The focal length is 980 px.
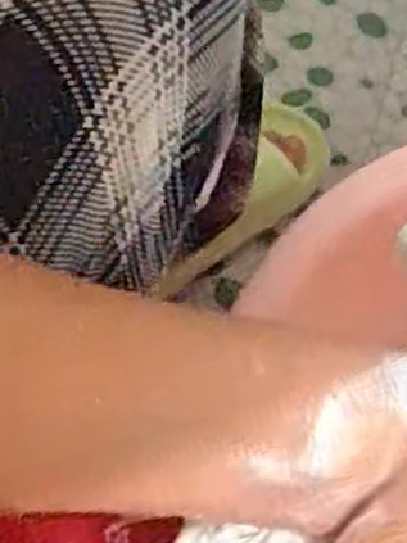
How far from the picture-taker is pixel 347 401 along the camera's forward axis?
298 mm

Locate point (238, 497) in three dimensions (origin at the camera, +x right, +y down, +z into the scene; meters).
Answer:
(0.011, 0.068, 0.303)

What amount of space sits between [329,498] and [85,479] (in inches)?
2.90

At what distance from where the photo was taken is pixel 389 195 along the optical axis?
1.713ft

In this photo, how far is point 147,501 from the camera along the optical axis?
1.007 ft

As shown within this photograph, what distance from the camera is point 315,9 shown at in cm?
90.2

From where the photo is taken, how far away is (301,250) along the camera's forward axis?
528 millimetres

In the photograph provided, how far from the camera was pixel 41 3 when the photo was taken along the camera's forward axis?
12.23 inches

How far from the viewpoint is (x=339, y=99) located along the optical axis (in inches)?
34.15

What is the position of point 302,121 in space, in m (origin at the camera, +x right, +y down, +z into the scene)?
(0.084, -0.127, 0.822)

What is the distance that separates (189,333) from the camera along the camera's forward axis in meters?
0.309

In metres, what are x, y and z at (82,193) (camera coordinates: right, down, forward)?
(-0.041, -0.027, 0.341)

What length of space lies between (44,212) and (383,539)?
0.155m

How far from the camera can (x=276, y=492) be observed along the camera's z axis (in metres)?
0.302

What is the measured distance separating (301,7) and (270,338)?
65.7cm
